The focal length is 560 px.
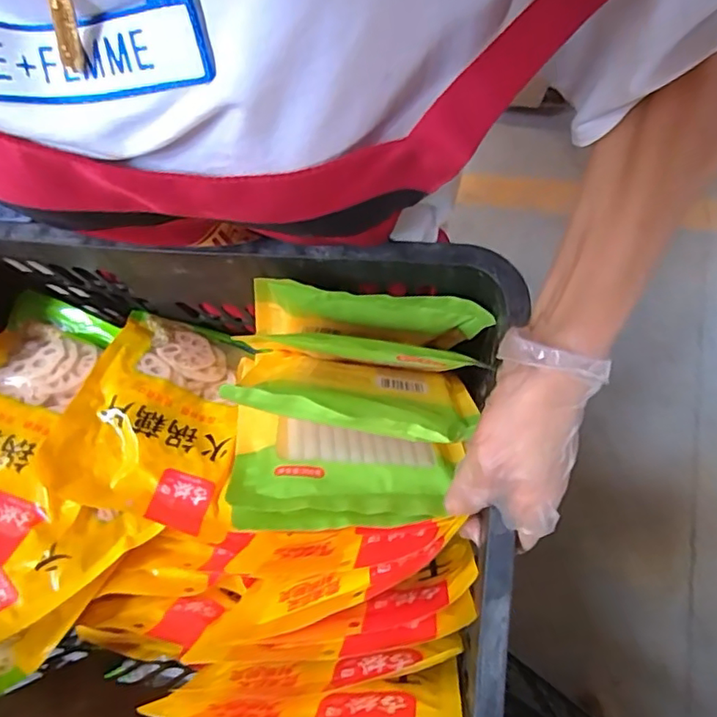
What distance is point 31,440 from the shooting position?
0.432 metres

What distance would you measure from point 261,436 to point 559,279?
0.234 m

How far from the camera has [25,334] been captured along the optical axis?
494 mm

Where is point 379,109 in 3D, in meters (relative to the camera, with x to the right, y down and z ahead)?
(0.008, -0.096, 0.217)

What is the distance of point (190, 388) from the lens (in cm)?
48.6

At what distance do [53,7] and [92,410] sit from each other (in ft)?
1.109

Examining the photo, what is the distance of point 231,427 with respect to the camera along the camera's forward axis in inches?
18.66

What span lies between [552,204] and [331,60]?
1.313 metres

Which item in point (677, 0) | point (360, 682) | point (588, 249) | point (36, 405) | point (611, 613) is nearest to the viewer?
point (677, 0)

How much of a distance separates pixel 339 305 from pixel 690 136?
9.06 inches

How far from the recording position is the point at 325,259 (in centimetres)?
38.0

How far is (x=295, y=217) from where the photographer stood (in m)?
0.246

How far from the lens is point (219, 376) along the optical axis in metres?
0.506

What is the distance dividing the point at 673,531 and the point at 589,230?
1.308 metres

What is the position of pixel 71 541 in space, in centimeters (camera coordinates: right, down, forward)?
(-21.5, 13.7, 42.4)

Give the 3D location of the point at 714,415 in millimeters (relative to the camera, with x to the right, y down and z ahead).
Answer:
(891, 142, 1404)

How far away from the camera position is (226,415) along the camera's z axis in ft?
1.572

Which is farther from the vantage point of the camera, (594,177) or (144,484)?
(144,484)

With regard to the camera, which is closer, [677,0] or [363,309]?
[677,0]

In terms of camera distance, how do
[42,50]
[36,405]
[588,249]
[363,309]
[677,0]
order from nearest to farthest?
[42,50], [677,0], [588,249], [363,309], [36,405]

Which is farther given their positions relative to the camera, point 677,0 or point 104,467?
point 104,467

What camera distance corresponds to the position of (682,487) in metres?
1.370

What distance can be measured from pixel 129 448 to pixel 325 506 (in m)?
0.174
